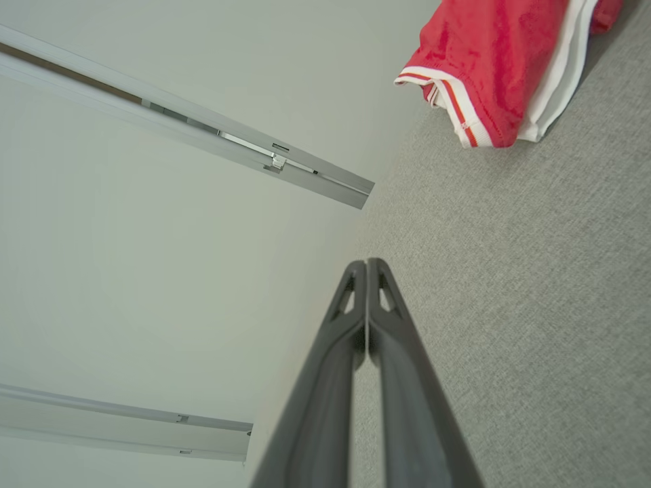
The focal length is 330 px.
**Question:** Please tell me the depth of the spot at pixel (545,163) as seen from the camera. No need to be exact. Reply in plain English.
**Answer:** About 181 mm.

**Question:** Where along the depth axis is the spot at pixel (497,106), counting from the camera? No need to be exact. Reply in plain English.
**Answer:** Maybe 184 mm.

**Question:** In this picture, how far from the camera is the spot at pixel (125,163)? No need to be exact. Reply in plain English.
**Answer:** Maybe 728 mm.

**Question:** Estimate the camera's range to the spot at pixel (300,167). No need to be exact. Reply in plain English.
**Answer:** Around 744 mm.

**Question:** Need to know how much deeper the spot at pixel (156,459) is than the spot at pixel (215,202). No need to be exact. Reply in plain English.
**Answer:** Approximately 376 mm.

**Question:** Compute the depth of the spot at pixel (399,246) in camera coordinates. No need to be exact. Reply in plain English.
**Answer:** Roughly 303 mm.

